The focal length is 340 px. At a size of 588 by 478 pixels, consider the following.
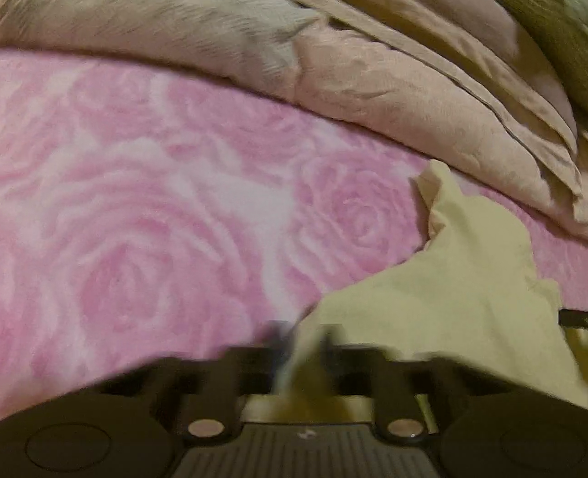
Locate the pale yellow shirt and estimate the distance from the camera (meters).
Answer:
(472, 285), 0.233 meters

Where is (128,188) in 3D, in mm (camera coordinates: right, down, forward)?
(-92, -29, 172)

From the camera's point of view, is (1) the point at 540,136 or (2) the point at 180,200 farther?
(1) the point at 540,136

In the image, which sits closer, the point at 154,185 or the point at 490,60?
the point at 154,185

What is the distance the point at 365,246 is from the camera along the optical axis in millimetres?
222

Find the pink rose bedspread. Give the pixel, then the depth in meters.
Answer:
(129, 230), 0.161 meters

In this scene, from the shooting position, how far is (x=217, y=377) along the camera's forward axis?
0.08m

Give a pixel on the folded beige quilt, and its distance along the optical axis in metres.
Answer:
(358, 79), 0.252 metres

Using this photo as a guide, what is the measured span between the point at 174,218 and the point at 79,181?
0.200ft

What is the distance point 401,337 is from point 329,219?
0.292 ft

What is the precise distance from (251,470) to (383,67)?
283mm

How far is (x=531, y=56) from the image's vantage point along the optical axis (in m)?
0.27

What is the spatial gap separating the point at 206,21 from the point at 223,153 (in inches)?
4.13

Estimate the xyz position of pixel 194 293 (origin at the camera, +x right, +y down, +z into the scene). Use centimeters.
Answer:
(-4.8, 2.6, 15.9)

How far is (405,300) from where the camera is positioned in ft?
0.65

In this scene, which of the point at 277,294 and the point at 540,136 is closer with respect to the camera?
the point at 277,294

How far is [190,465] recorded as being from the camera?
0.160 ft

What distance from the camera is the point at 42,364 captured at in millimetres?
109

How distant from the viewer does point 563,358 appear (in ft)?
0.81

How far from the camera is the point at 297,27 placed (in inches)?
8.89
